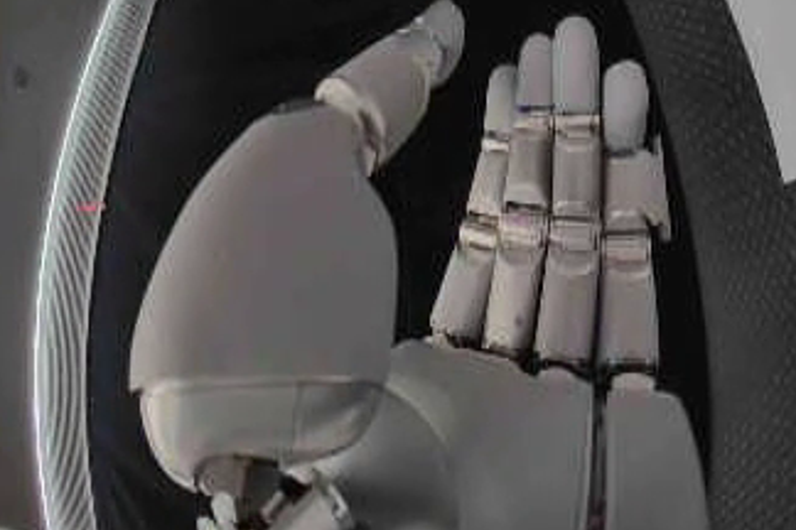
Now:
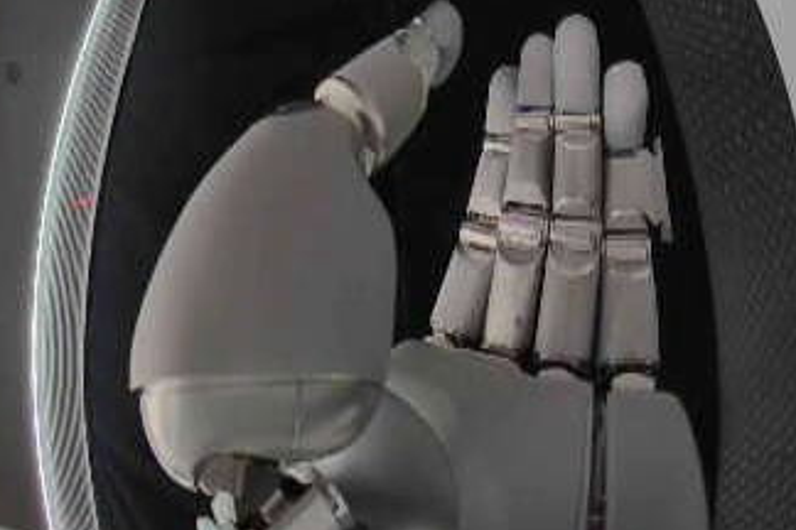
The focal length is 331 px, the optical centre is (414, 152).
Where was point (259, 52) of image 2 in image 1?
[266, 64]
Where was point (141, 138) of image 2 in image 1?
[147, 145]
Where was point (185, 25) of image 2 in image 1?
[192, 35]
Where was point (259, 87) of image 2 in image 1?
[266, 97]
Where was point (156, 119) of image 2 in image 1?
[162, 126]
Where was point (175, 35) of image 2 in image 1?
[182, 45]
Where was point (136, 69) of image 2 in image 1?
[142, 77]
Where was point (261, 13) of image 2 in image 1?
[268, 26]
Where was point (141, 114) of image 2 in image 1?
[147, 121]
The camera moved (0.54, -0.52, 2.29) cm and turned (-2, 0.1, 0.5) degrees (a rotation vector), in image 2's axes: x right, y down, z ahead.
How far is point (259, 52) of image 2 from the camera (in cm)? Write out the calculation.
Same point in image 1: (266, 64)
Lens distortion: too large to triangulate
Estimated depth ~ 87.2 cm
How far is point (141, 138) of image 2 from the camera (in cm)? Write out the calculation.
Same point in image 1: (147, 145)
Lens distortion: too large to triangulate
Estimated depth ~ 103.1 cm
